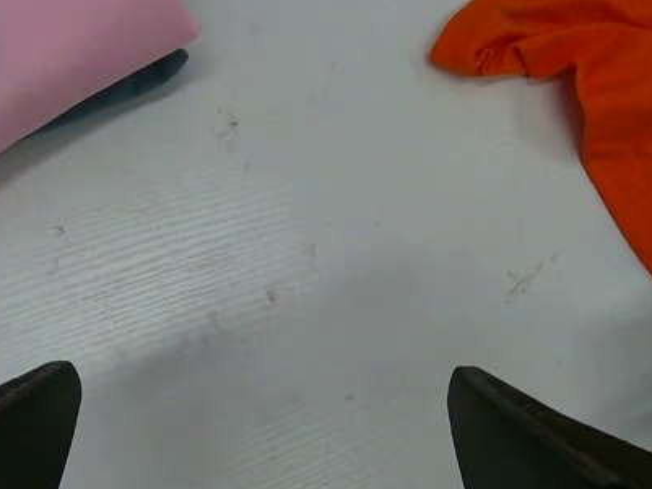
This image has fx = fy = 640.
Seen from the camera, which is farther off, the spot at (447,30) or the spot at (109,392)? The spot at (447,30)
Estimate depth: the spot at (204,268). ~12 in
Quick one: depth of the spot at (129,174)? ~12 in
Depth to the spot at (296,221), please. ~12 in
